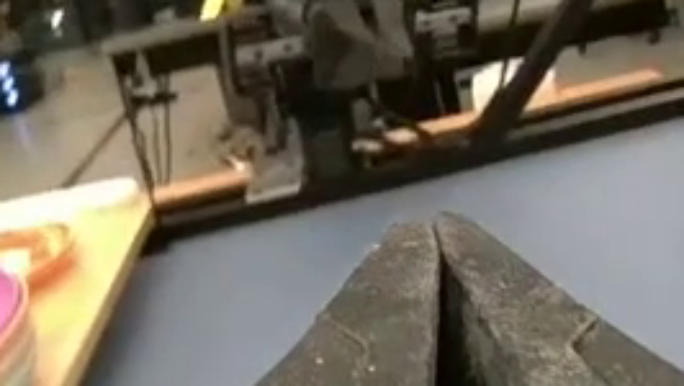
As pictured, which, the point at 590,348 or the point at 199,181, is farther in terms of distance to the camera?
the point at 199,181

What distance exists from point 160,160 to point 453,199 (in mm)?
428

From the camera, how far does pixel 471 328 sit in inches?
3.33

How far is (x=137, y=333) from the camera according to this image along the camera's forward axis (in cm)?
60.3

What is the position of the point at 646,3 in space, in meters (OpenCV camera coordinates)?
(0.380, -0.235, 1.009)

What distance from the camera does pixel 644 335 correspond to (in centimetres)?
44.7

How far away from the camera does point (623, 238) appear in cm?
55.6

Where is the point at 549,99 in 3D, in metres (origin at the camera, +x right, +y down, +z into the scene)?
(0.213, -0.097, 0.847)

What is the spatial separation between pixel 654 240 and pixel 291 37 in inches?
11.25

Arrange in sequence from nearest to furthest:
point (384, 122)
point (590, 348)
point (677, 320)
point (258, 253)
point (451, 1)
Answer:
point (590, 348), point (677, 320), point (451, 1), point (258, 253), point (384, 122)

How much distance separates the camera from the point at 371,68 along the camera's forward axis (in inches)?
20.61

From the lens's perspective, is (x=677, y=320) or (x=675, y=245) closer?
(x=677, y=320)

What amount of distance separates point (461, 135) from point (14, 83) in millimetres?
4539

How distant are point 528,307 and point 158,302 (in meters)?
0.588

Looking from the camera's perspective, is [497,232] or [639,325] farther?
[497,232]

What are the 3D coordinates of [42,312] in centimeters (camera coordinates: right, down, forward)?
(-19.6, 7.7, 56.1)

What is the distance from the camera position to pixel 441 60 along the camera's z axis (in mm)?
597

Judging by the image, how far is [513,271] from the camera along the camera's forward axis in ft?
0.287

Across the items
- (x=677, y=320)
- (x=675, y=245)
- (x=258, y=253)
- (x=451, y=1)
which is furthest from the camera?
(x=258, y=253)

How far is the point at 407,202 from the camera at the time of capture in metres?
0.711

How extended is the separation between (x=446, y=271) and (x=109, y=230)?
62.6 centimetres

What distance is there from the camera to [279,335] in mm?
548

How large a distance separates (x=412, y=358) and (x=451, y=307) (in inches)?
0.74
